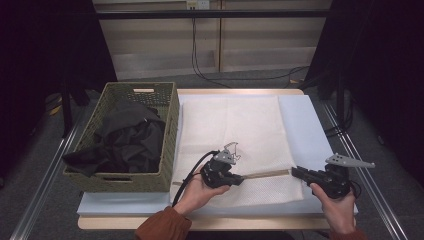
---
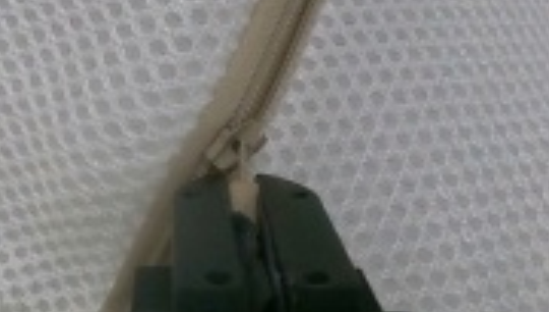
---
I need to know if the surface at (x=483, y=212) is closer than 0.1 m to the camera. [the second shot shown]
no
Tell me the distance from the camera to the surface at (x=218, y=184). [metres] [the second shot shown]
0.107
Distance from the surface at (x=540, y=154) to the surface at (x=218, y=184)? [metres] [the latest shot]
0.090
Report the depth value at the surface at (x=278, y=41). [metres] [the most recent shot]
0.121
